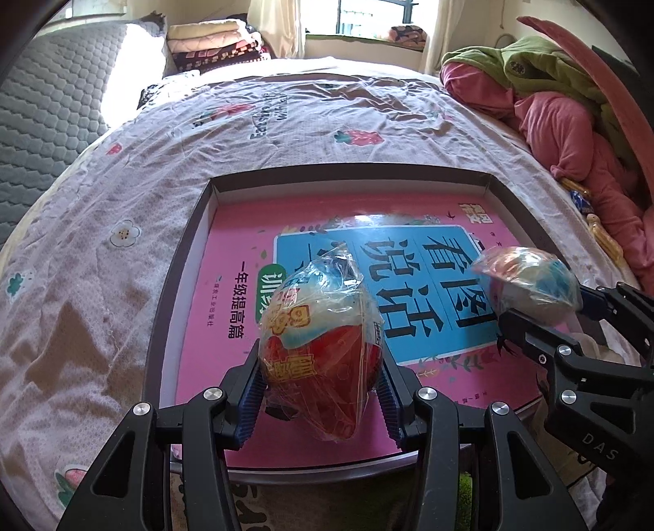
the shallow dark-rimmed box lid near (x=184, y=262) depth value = 15.3 cm.
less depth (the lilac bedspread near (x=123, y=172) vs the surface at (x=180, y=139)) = The lilac bedspread near (x=123, y=172).
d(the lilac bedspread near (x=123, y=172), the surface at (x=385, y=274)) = 37.5 cm.
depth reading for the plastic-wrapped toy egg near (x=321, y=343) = 7.9 cm.
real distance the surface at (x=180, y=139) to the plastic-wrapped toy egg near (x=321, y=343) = 39.5 cm.
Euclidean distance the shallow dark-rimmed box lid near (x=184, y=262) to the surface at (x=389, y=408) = 15.1 cm.
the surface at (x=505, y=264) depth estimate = 11.9 cm.
